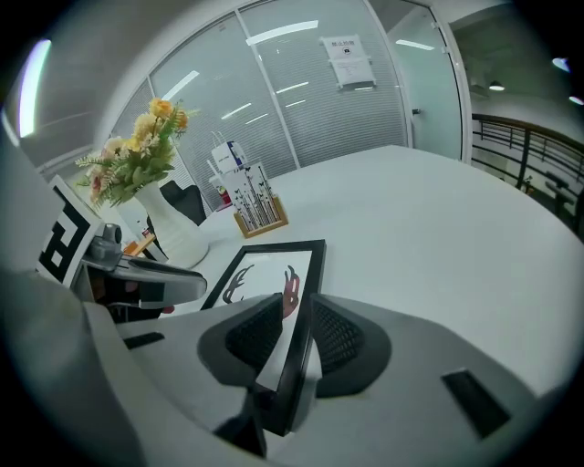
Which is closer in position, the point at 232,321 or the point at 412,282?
the point at 232,321

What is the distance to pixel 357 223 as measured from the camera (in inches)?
8.16

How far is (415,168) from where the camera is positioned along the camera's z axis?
29.7cm

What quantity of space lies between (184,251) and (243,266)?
0.526 feet

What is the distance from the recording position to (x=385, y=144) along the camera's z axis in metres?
1.019

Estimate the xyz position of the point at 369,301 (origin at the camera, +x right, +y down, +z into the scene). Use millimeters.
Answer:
(70, 66, 111)

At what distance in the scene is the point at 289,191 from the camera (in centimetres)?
45.9

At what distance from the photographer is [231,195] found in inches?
10.45

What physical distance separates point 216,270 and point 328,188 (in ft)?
1.089

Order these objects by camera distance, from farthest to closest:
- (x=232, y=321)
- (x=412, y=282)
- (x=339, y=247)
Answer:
(x=339, y=247) > (x=412, y=282) > (x=232, y=321)

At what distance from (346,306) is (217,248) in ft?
1.015

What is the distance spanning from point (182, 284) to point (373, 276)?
19.6 centimetres

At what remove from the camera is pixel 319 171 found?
537 mm

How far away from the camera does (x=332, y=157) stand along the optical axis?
113.3cm

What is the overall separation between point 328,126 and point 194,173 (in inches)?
55.98

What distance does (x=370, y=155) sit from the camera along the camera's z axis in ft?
1.761

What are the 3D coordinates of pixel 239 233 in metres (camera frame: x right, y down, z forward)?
(-0.134, 0.006, 0.325)

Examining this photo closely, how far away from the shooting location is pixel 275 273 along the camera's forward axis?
0.173 meters

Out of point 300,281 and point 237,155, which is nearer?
point 300,281

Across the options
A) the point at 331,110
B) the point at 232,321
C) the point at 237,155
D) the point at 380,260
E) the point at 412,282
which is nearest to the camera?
the point at 232,321

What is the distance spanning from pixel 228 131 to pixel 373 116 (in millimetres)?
1294

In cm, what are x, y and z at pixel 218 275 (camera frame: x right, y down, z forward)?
(-13.3, 7.8, 21.9)
